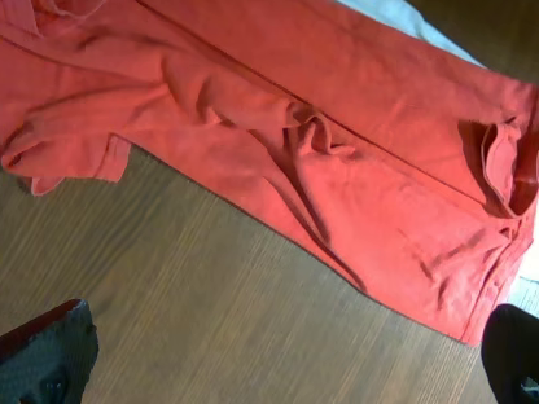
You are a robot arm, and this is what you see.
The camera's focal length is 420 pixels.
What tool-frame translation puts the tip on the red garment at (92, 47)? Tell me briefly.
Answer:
The fingertips need to go 5.1 inches left, 1.2 inches up and 8.2 inches forward.
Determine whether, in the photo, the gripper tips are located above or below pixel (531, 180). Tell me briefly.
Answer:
The gripper tips appear below pixel (531, 180) in the photo.
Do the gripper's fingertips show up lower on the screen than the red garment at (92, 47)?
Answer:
Yes.
